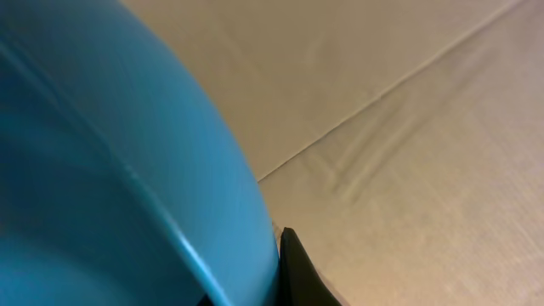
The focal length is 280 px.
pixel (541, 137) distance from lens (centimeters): 28.3
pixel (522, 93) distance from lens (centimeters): 27.1
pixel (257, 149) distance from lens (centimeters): 42.3
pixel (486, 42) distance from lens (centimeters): 26.2
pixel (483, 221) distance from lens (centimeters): 34.6
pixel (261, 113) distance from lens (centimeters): 39.0
